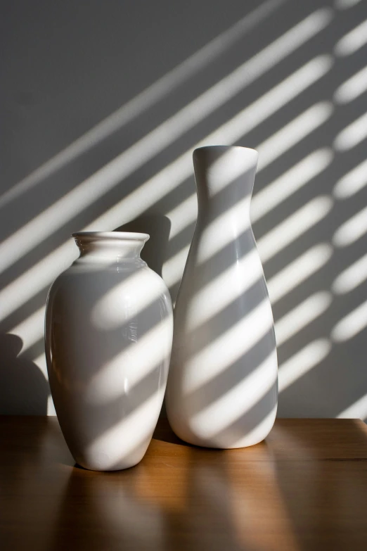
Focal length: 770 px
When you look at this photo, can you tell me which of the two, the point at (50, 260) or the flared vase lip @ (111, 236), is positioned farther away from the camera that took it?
the point at (50, 260)
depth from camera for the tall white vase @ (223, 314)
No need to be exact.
728 millimetres
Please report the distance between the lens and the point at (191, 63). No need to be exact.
823 millimetres
